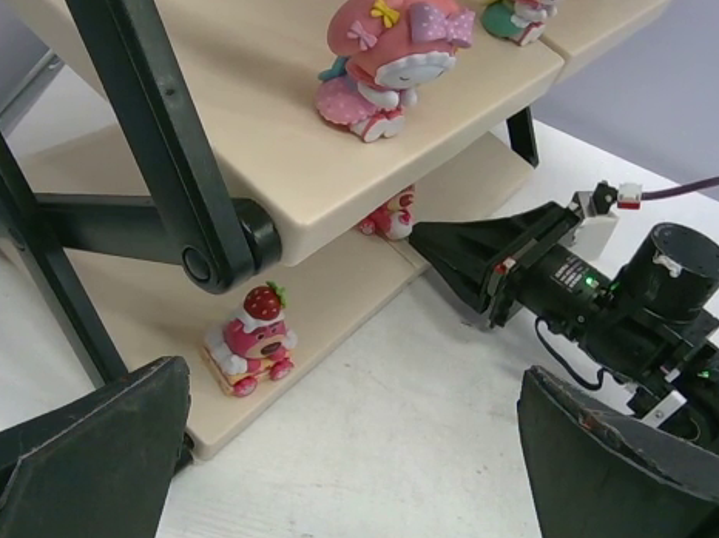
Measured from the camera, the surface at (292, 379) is 40.2 cm away.
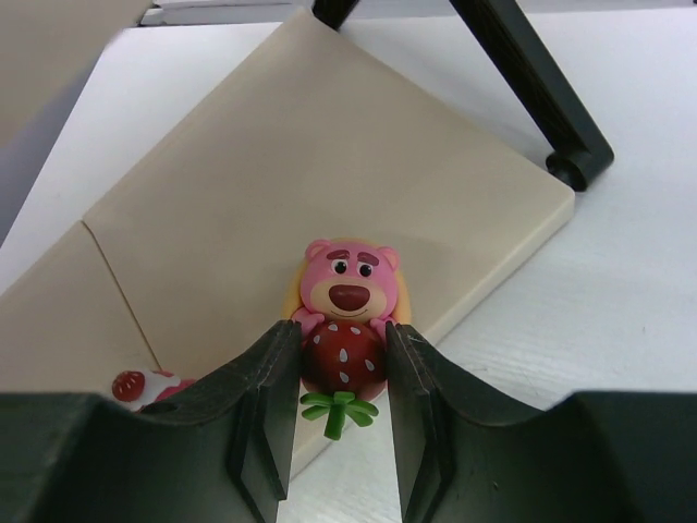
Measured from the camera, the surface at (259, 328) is 24.0 cm away.
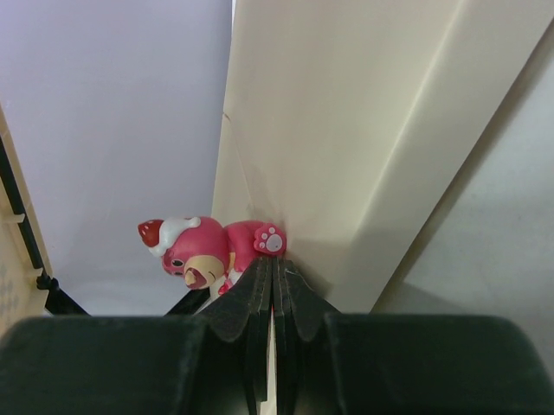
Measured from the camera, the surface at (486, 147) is 9.0 cm away.
